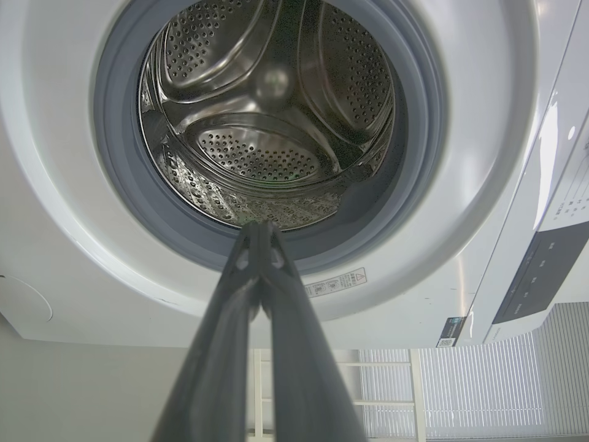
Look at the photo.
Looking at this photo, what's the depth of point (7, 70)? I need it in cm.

roughly 24.6 cm

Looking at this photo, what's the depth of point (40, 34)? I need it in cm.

roughly 24.0 cm

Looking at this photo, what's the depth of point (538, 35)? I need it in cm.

roughly 23.7 cm

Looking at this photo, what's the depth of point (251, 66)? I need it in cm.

roughly 59.9 cm

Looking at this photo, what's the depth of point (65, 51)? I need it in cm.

roughly 24.9 cm

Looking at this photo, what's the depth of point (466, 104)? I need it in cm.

roughly 28.2 cm

